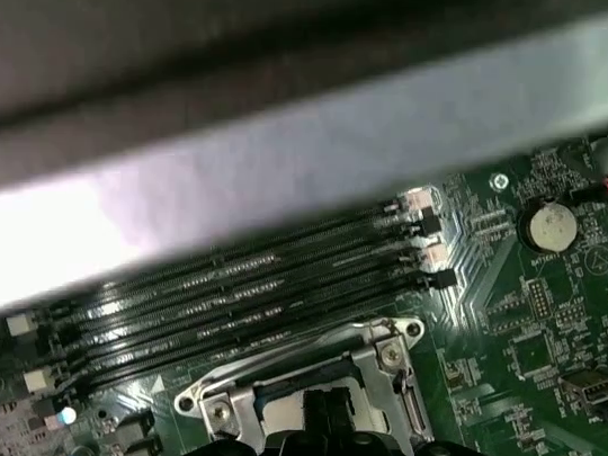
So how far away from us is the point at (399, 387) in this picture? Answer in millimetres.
about 174 mm

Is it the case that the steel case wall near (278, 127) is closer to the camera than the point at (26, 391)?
yes

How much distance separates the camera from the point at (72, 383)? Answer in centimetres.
about 16.2 cm

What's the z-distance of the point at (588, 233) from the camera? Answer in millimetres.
about 188 mm

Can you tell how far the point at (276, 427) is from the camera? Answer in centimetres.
about 16.9 cm

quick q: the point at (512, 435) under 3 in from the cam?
no

